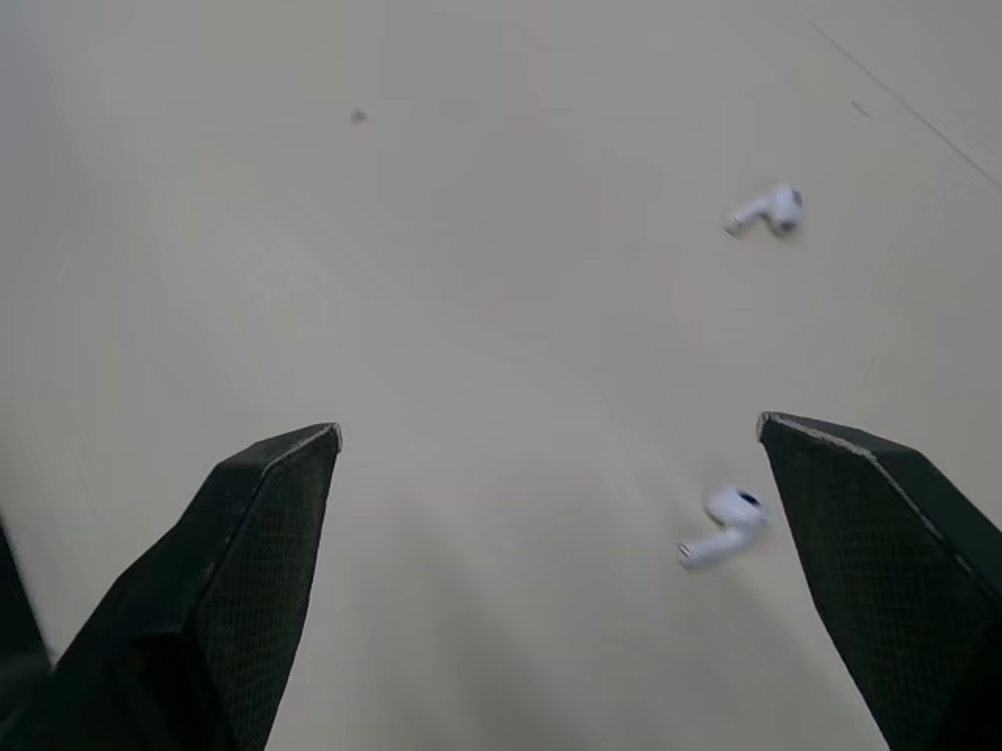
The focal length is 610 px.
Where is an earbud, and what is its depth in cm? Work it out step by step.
Position in the image: (780, 207)
Opposite edges: (738, 210), (800, 210)
Span in pixels = 800 − 738 = 62 px
Physical span ≈ 2.5 cm
Depth = focal length × physical span / span in pixels = 610 × 2.5 / 62 = 24.6 cm
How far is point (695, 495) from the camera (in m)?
0.178
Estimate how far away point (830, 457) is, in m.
0.082
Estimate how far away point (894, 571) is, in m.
0.068
